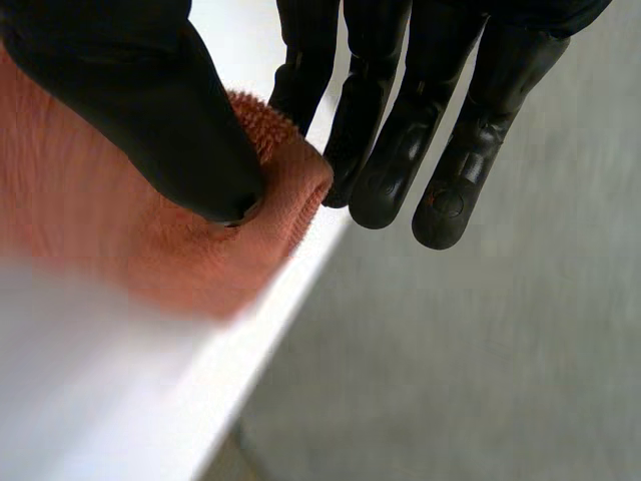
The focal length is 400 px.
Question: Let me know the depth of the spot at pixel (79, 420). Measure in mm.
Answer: 174 millimetres or so.

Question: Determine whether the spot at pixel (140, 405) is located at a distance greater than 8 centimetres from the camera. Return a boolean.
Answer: True

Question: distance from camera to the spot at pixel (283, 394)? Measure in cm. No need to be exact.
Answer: I'd say 98 centimetres.

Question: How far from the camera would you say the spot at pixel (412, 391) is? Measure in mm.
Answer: The spot at pixel (412, 391) sits about 846 millimetres away.

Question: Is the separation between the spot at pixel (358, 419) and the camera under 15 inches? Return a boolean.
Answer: False

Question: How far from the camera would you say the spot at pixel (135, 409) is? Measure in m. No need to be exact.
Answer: Around 0.20 metres.

